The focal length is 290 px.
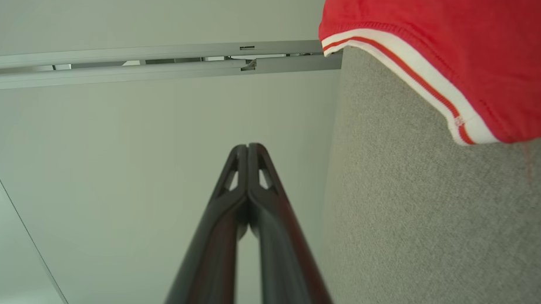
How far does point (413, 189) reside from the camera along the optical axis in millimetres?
203

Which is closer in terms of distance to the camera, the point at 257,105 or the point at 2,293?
the point at 257,105

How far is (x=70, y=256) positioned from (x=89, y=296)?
202 mm

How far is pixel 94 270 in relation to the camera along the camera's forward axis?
2.977 feet

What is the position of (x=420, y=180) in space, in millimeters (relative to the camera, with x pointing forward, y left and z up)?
(194, -95, -18)

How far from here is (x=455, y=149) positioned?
165 millimetres

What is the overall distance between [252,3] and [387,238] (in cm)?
53.1

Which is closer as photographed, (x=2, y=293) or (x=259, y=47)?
(x=259, y=47)

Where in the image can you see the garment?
[461,7]

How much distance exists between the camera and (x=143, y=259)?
0.906 meters

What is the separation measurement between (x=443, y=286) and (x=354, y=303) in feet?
0.532

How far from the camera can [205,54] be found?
62.5 centimetres

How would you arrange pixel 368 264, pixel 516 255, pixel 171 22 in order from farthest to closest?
pixel 171 22, pixel 368 264, pixel 516 255

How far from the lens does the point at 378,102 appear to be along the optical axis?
24.0cm

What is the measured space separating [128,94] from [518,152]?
2.261 ft

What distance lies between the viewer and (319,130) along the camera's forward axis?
0.759m

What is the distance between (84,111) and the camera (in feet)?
2.125

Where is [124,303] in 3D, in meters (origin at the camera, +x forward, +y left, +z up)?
(1.009, 0.517, -0.543)
